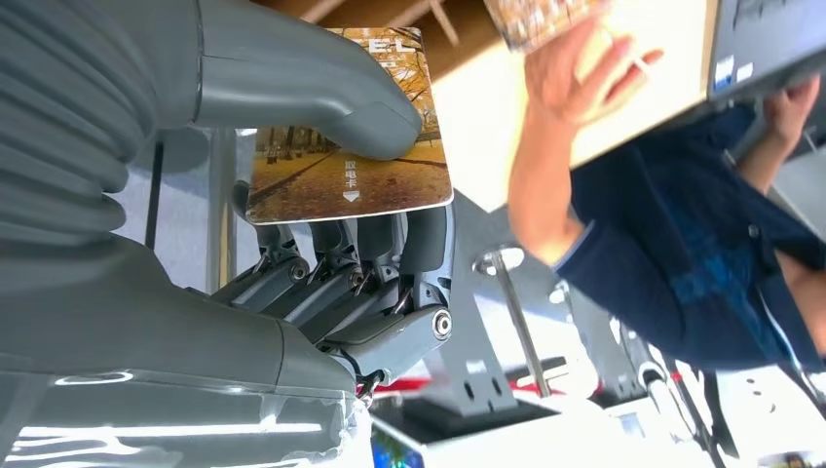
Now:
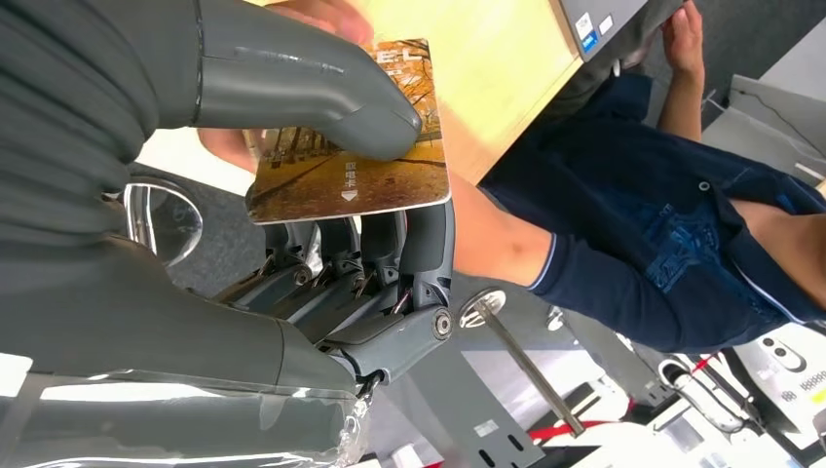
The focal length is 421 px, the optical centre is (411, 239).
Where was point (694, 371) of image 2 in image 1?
[668, 382]
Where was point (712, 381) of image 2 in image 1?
[680, 395]
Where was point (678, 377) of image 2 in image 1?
[653, 381]
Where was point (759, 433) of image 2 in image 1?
[703, 448]
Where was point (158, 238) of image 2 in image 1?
hidden
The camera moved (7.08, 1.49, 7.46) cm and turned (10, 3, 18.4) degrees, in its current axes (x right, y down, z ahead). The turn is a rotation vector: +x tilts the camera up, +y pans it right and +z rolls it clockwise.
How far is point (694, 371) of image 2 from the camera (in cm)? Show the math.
Match in image 1: (668, 382)
Lens distortion: small
Corrected for the turn = (668, 382) rotated by (-10, -3, -18.4) degrees = (697, 371)
Parallax in x = 697 - 694 = 3 px, too small to triangulate
Estimated depth: about 156.3 cm
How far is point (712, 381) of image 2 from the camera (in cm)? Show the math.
Match in image 1: (680, 395)
Lens distortion: small
Corrected for the turn = (680, 395) rotated by (-10, -3, -18.4) degrees = (714, 380)
Parallax in x = 714 - 712 = 2 px, too small to triangulate
Estimated depth: about 151.7 cm
